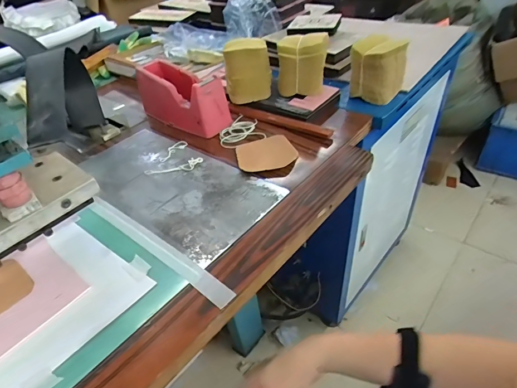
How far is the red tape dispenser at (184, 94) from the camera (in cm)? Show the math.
Edge pixels: (137, 84), (231, 115)
Real span ≈ 18.8 cm
Apparent span = sqrt((231 - 137)^2 + (115 - 84)^2) = 99 px
Focal length ≈ 350 px
Depth = focal length * real span / apparent span = 350 * 18.8 / 99 = 66.5 cm
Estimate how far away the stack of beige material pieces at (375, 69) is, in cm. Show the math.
Edge pixels: (379, 34), (379, 105)
Real span ≈ 13.3 cm
Apparent span = 105 - 34 = 71 px
Depth = focal length * real span / apparent span = 350 * 13.3 / 71 = 65.6 cm
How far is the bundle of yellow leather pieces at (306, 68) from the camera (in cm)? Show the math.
Edge pixels: (303, 34), (303, 96)
Real span ≈ 11.4 cm
Apparent span = 96 - 34 = 62 px
Depth = focal length * real span / apparent span = 350 * 11.4 / 62 = 64.4 cm
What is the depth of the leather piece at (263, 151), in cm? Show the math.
Edge pixels: (237, 163), (295, 148)
Real span ≈ 9.9 cm
Apparent span = sqrt((295 - 237)^2 + (163 - 148)^2) = 60 px
Depth = focal length * real span / apparent span = 350 * 9.9 / 60 = 57.8 cm
